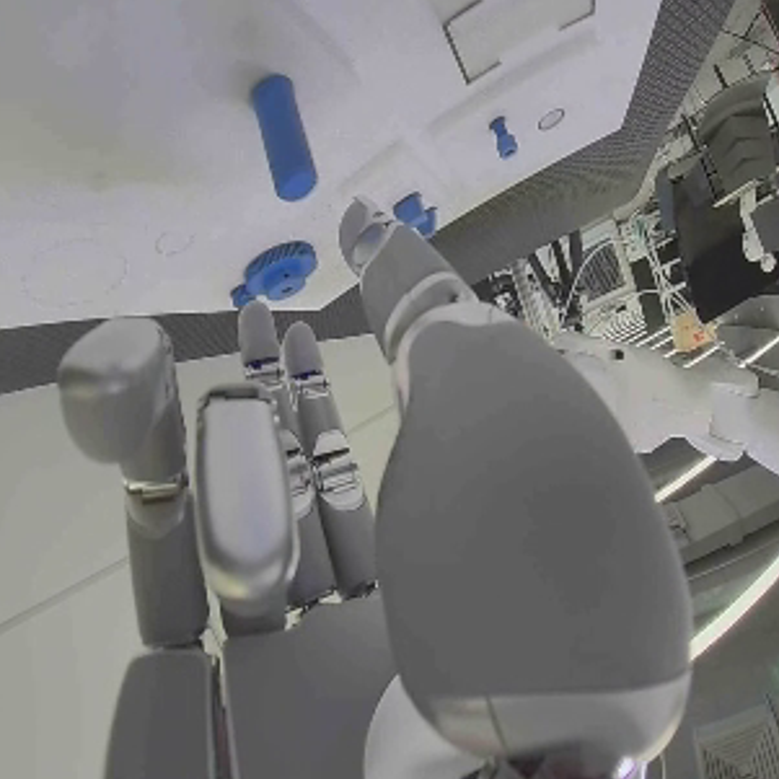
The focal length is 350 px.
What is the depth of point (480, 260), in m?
0.558
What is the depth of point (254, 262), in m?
0.250
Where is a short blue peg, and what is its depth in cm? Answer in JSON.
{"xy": [278, 135], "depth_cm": 10.9}
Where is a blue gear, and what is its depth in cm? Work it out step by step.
Location: (278, 267)
Edge pixels: (240, 282), (316, 263)
Size in pixels = √((316 − 240)² + (282 − 263)²) = 78 px
Actual size ≈ 6.2 cm
Depth = focal length × actual size / size in pixels = 350 × 6.2 / 78 = 27.8 cm
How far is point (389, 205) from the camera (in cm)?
25.9
